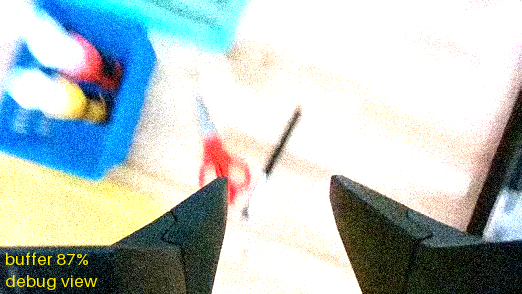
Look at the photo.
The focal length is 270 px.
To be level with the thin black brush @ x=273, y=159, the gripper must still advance 0.169 metres.
